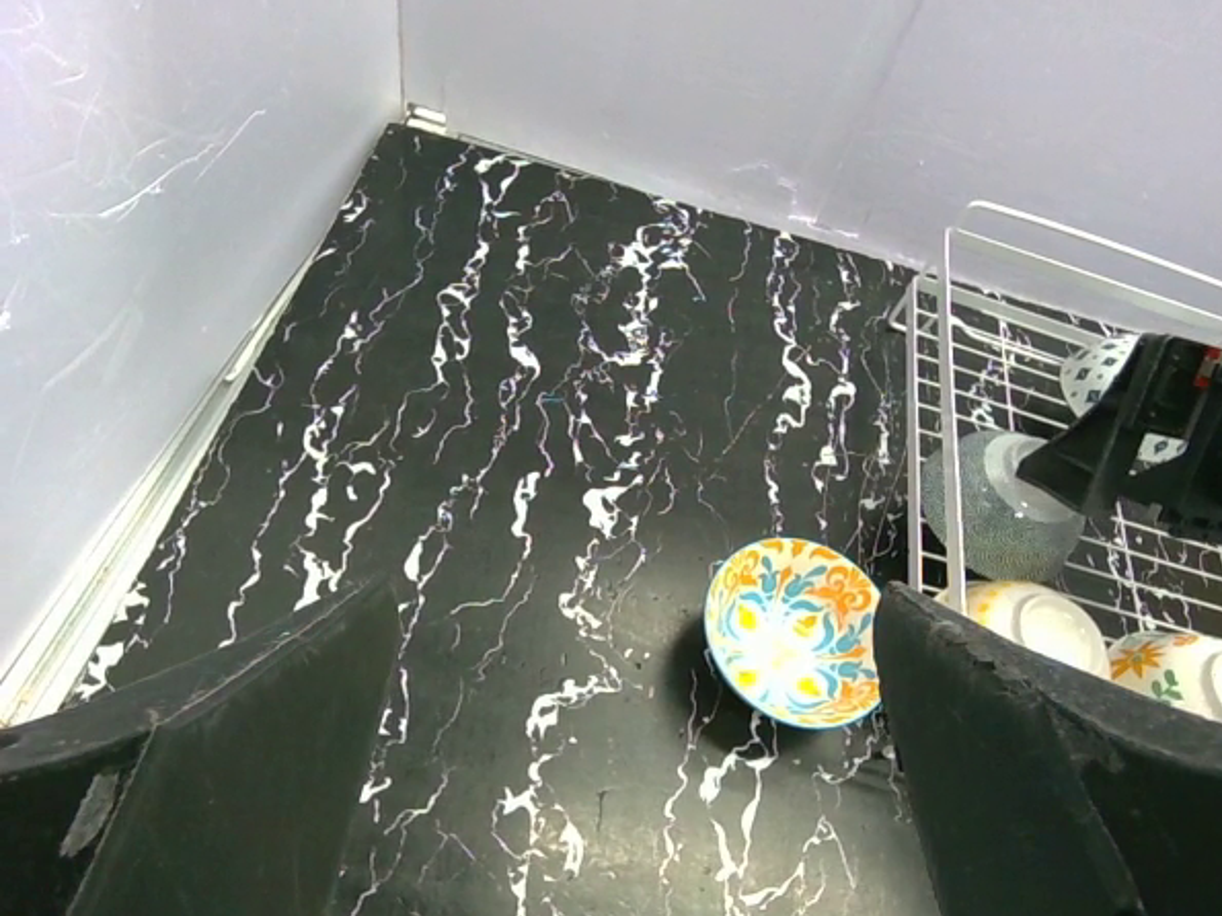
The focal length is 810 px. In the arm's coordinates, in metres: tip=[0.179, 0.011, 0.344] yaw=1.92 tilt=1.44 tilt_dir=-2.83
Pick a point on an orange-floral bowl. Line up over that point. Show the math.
Orange-floral bowl: pixel (791, 606)
Spot straight below the gripper: (499, 860)
Gap right in the picture ~ 0.175 m
Gap up in the picture ~ 0.158 m
Picture right, in the arm's axes = (cos(yaw), sin(yaw)) = (cos(1.92), sin(1.92)) = (-0.342, 0.940)
Picture up, in the arm's axes = (-sin(yaw), cos(yaw)) = (-0.940, -0.342)
Move = gap right * picture right + gap up * picture up = 0.175 * (-0.342, 0.940) + 0.158 * (-0.940, -0.342) = (-0.208, 0.110) m
Target = tip + move = (0.179, 0.011) + (-0.208, 0.110) = (-0.029, 0.121) m
Length of the move = sqrt((-0.208)**2 + 0.110**2) = 0.235 m
Lined up before the move (within 0.02 m)? 0.235 >= 0.02, so no
